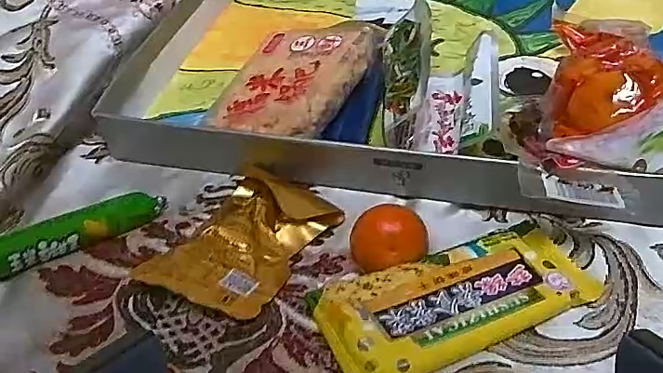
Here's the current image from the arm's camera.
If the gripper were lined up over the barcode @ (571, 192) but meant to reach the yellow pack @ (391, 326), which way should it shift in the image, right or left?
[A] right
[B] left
[B] left

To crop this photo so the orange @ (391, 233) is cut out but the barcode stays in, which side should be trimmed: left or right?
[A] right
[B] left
[B] left

